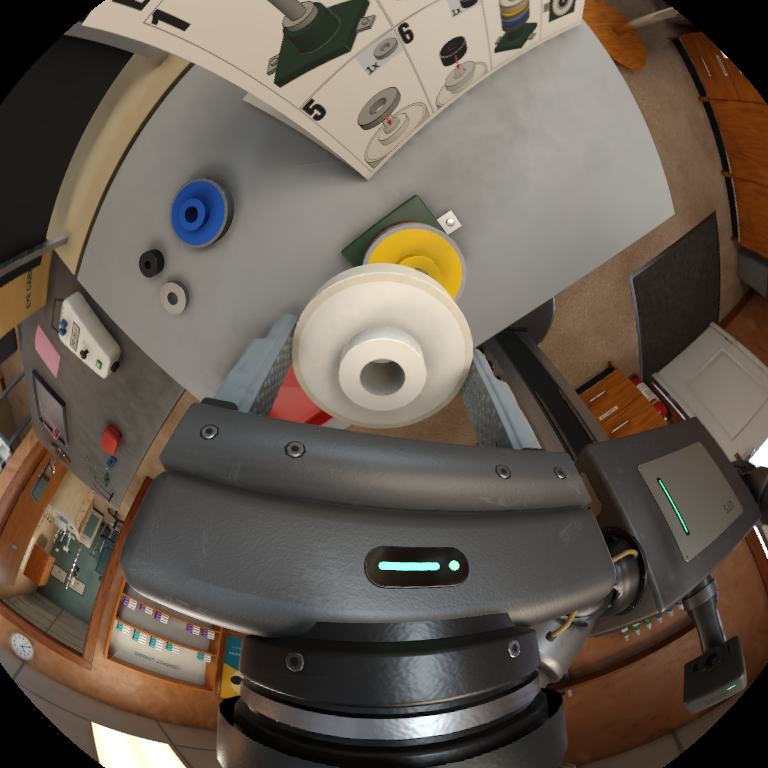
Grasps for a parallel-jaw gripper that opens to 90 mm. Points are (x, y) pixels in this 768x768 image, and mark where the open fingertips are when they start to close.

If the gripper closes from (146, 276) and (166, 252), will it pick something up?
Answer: Yes

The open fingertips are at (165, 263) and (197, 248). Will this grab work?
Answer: No

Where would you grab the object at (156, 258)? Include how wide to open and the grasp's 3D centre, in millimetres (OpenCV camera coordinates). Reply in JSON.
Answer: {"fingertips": [[148, 243], [159, 280]], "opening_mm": 59, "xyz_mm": [-324, -172, 286]}

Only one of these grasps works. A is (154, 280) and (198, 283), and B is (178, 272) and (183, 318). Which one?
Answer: B

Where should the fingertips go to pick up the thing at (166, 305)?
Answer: [[155, 294], [198, 299]]

